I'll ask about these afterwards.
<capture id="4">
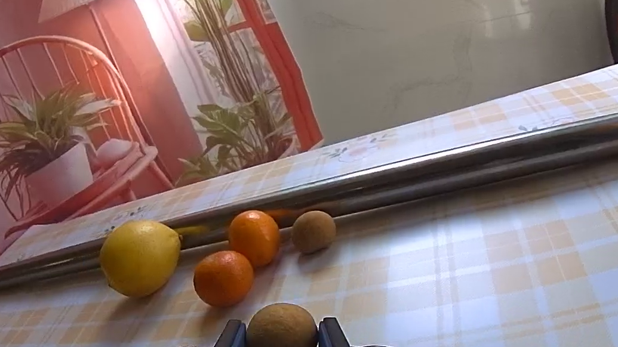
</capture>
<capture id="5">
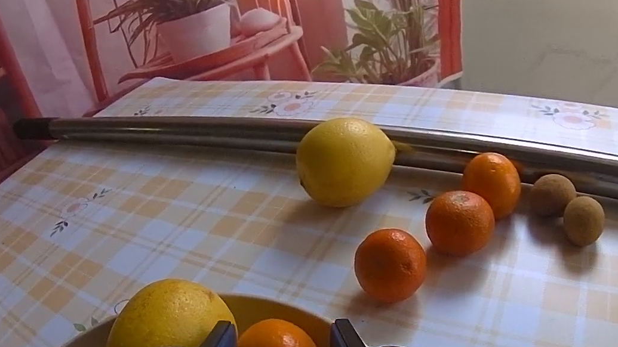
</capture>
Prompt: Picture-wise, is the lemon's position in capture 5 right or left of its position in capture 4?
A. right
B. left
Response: A

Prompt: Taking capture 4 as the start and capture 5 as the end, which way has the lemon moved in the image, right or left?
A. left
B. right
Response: B

